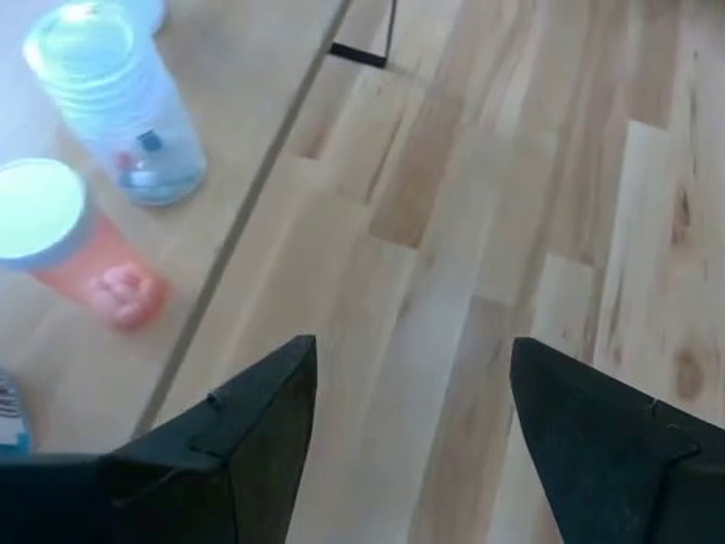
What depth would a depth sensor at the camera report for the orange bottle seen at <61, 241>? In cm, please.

11.5

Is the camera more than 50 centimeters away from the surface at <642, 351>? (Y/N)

N

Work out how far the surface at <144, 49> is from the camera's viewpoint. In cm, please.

14.0

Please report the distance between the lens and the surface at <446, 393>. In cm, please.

30.7

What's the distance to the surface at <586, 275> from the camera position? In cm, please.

34.1

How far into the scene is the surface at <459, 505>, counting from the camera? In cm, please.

28.4

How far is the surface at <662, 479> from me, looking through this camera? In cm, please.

6.0

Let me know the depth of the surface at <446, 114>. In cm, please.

39.0

